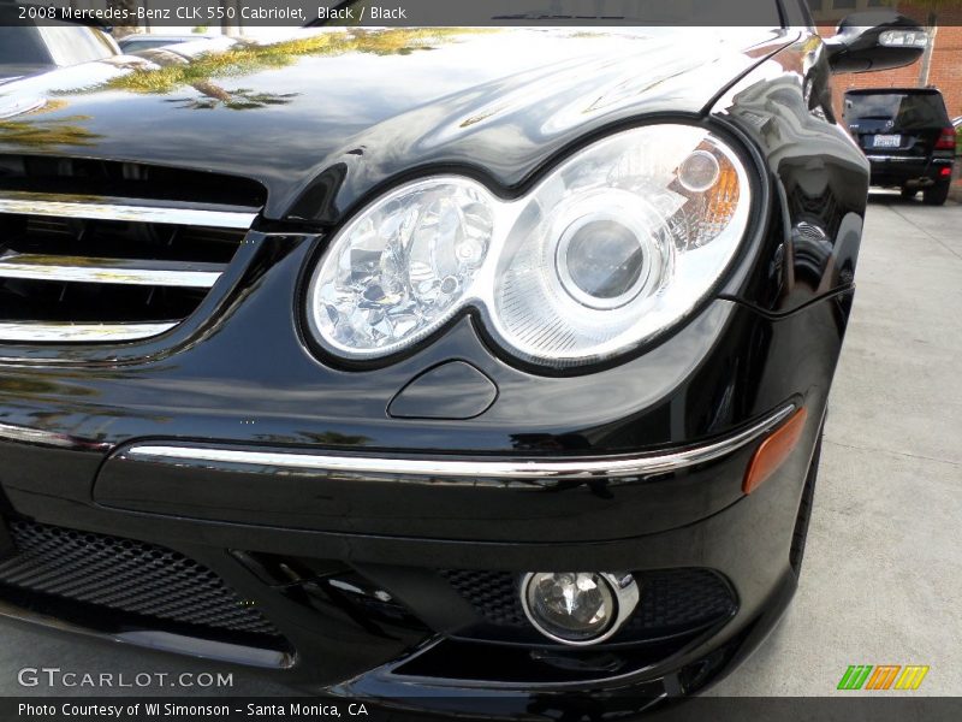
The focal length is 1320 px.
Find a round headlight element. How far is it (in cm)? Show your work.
Location: (541, 253)
Opposite edges: (307, 303), (747, 206)
Apparent size = sqrt((747 - 307)**2 + (303 - 206)**2) = 451 px
Real size ~ 46.3 cm
Depth = focal length * real size / apparent size = 1320 * 46.3 / 451 = 135.5 cm
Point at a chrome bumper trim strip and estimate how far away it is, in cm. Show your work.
Location: (458, 467)
Opposite edges: (126, 457), (790, 414)
Apparent size = sqrt((790 - 126)**2 + (457 - 414)**2) = 665 px
Real size ~ 64.6 cm
Depth = focal length * real size / apparent size = 1320 * 64.6 / 665 = 128.2 cm
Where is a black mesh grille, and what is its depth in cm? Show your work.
Location: (651, 613)
Opposite edges: (441, 574), (735, 603)
Apparent size = sqrt((735 - 441)**2 + (603 - 574)**2) = 295 px
Real size ~ 31.2 cm
Depth = focal length * real size / apparent size = 1320 * 31.2 / 295 = 139.6 cm
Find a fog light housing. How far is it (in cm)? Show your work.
Location: (579, 604)
Opposite edges: (522, 604), (636, 604)
Apparent size = 636 - 522 = 114 px
Real size ~ 12.1 cm
Depth = focal length * real size / apparent size = 1320 * 12.1 / 114 = 140.1 cm
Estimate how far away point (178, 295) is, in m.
1.477
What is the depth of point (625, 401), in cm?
127.3
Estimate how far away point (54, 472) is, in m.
1.382
